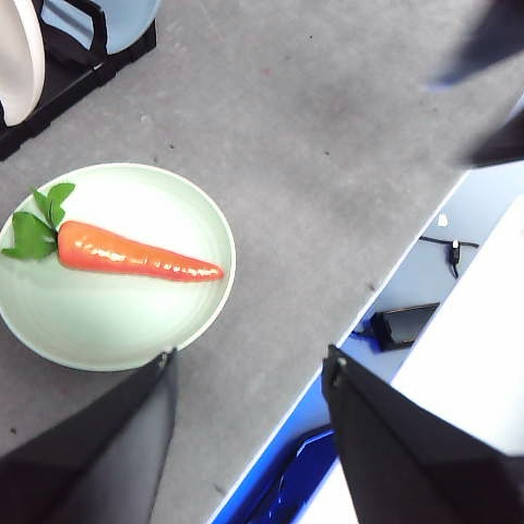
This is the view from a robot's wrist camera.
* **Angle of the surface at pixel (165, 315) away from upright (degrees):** 88
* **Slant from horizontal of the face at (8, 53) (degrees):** 70
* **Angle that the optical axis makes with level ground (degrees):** 60
